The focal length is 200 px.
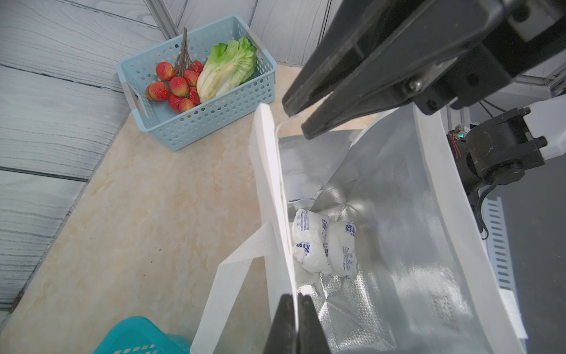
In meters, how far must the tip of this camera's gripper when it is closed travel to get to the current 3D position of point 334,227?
0.24

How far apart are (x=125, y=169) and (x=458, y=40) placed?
0.54m

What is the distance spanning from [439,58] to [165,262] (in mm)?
430

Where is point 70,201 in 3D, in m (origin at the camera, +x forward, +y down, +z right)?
(0.390, 0.029, -0.431)

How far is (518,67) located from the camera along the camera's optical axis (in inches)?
3.34

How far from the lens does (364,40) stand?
8.3cm

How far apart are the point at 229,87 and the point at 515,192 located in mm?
630

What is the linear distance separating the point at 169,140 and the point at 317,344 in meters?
0.44

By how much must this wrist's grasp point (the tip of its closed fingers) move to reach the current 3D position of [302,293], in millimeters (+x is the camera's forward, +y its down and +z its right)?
(235, 118, 24)

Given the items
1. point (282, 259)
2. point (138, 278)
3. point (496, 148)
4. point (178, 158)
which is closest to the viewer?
point (282, 259)

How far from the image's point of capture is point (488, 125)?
298 millimetres

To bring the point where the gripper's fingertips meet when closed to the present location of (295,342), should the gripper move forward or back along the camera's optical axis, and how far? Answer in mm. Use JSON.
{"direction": "back", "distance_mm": 31}

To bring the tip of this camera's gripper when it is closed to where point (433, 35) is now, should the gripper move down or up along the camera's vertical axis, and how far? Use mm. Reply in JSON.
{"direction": "up", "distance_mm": 100}

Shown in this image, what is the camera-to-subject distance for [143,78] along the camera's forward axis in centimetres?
45.5

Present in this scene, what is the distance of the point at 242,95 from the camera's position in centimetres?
41.7

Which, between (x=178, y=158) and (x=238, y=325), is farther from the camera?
(x=178, y=158)

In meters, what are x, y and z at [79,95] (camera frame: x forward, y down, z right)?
(0.395, -0.169, -0.418)

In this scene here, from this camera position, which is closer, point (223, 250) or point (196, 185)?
point (223, 250)

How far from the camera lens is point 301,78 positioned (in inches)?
3.56

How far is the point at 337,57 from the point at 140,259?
432 mm

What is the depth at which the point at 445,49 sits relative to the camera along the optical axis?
2.74 inches

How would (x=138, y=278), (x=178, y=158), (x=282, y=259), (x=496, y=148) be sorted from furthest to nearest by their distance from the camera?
(x=178, y=158) > (x=138, y=278) > (x=496, y=148) > (x=282, y=259)

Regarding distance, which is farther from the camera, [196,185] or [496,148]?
[196,185]

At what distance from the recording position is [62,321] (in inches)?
12.67

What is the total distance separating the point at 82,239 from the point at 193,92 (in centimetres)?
34.5

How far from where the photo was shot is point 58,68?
0.36m

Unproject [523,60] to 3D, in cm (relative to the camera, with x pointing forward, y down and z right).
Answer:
(8.3, -4.9, 9.8)
